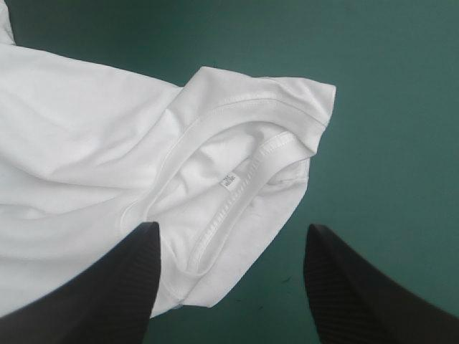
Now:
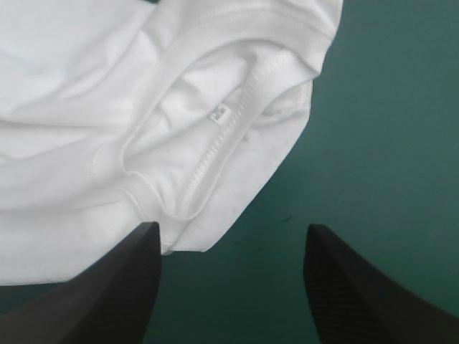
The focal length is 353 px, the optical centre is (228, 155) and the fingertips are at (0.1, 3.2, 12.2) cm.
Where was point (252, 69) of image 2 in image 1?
[258, 145]
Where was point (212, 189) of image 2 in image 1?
[221, 249]
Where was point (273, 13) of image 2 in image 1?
[278, 102]
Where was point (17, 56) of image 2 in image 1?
[60, 124]
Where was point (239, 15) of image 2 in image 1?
[250, 102]
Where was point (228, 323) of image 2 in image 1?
out of view
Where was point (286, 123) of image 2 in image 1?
[287, 192]
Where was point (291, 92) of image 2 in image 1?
[291, 167]
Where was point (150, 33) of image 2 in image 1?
[174, 112]
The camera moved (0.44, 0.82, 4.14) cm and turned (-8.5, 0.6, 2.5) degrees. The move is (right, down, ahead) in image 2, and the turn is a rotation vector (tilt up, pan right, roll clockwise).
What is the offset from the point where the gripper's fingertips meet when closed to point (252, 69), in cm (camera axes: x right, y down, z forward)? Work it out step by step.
Match in image 1: (258, 145)
Lens distortion: small
With the camera's turn undone = (258, 145) rotated by (8.5, -0.6, -2.5) degrees = (253, 91)
Disparity in y = 91 − 69 = 22 px
Pixels from centre = 91 − 155 = -64 px
Depth = (focal length × move down − pixels from centre × move ahead) / disparity = (353 × 0.82 − (-64) × 4.14) / 22 = (289.46 − (-264.96)) / 22 = 554.42 / 22 = 25.2 cm
Right of the camera = (x − centre x) × depth / focal length = (252 − 228) × 25.2 / 353 = 1.7 cm
Down from the camera = (y − centre y) × depth / focal length = (69 − 155) × 25.2 / 353 = -6.1 cm
From the fingertips = (right, down, depth) − fingertips = (1.7, -6.1, 25.2) − (0.1, 3.2, 12.2) = (1.6, -9.3, 13.0) cm
Between the fingers? no
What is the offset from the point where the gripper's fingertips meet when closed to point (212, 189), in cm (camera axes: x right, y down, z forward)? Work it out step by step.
Match in image 1: (221, 249)
Lens distortion: small
With the camera's turn undone = (221, 249) rotated by (8.5, -0.6, -2.5) degrees = (220, 195)
Disparity in x = 220 − 212 = 8 px, too small to triangulate
Depth ≈ 26.3 cm
Right of the camera = (x − centre x) × depth / focal length = (212 − 228) × 26.3 / 353 = -1.2 cm
Down from the camera = (y − centre y) × depth / focal length = (189 − 155) × 26.3 / 353 = 2.5 cm
From the fingertips = (right, down, depth) − fingertips = (-1.2, 2.5, 26.3) − (0.1, 3.2, 12.2) = (-1.3, -0.7, 14.1) cm
Between the fingers? no
